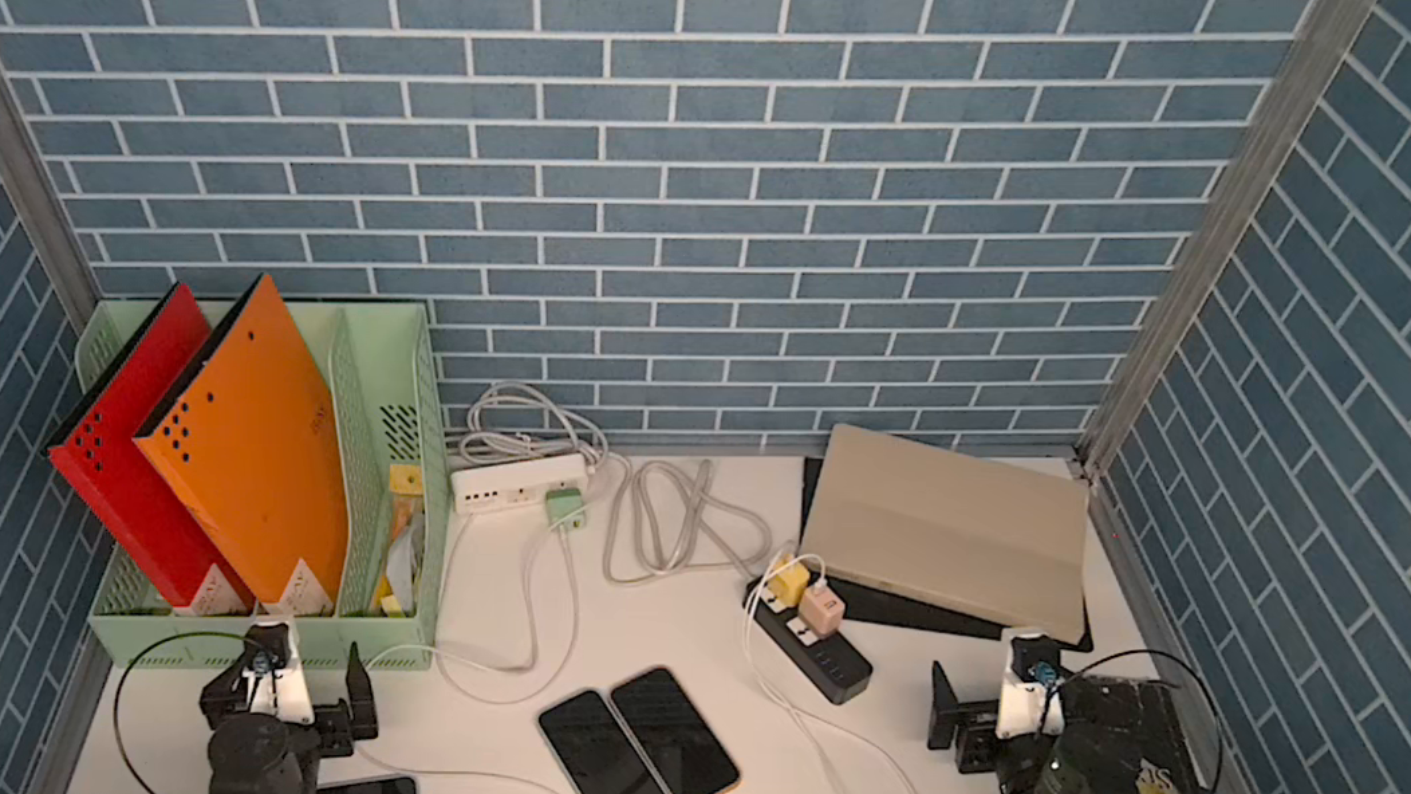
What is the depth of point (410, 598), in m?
1.065
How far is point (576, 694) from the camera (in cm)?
100.5
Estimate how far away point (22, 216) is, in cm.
98.3
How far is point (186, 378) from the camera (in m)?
0.854
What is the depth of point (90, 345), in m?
0.971
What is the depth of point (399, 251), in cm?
105.2
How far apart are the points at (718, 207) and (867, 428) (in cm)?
37.4
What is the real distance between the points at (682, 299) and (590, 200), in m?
0.159
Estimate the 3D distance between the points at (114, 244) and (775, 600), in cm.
80.0
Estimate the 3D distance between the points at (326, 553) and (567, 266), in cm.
40.1
